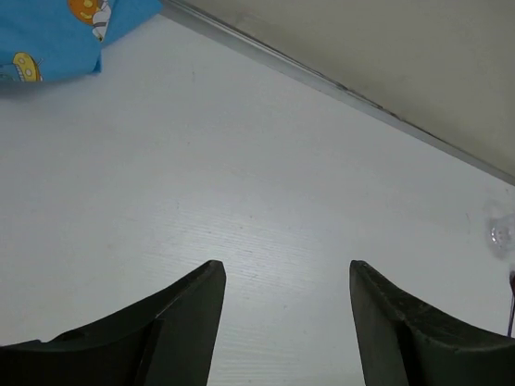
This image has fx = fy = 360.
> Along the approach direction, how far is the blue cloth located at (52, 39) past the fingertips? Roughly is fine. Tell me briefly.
26 cm.
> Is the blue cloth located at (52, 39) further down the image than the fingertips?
No.
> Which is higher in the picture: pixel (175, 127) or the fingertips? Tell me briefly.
Pixel (175, 127) is higher in the picture.
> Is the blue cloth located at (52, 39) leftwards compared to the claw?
Yes.
